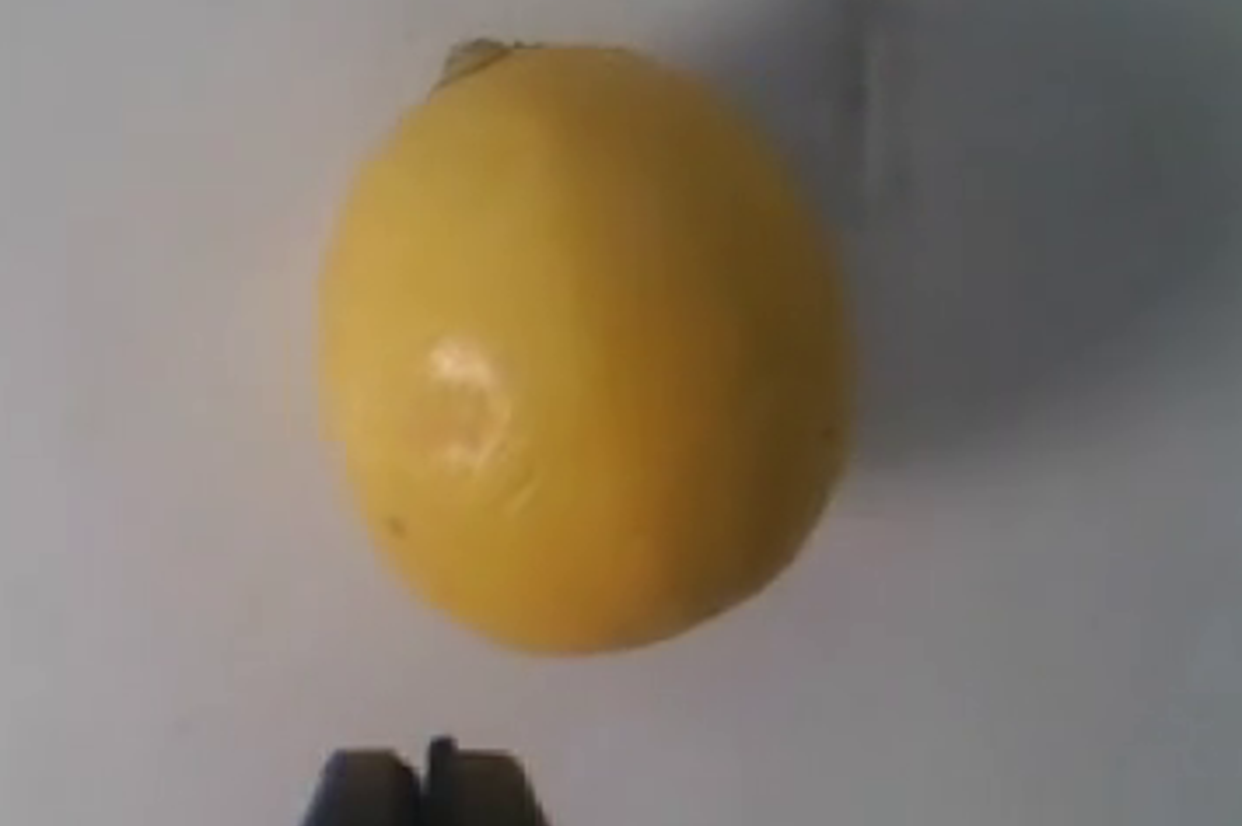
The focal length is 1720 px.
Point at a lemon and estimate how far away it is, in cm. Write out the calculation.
Location: (586, 372)
Edge pixels: (584, 47), (584, 652)
Size in pixels = 652 - 47 = 605 px
Actual size ≈ 6.2 cm
Depth = focal length * actual size / size in pixels = 1720 * 6.2 / 605 = 17.6 cm
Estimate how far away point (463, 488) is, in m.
0.172
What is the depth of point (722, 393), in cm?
16.3
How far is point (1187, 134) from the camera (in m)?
0.222
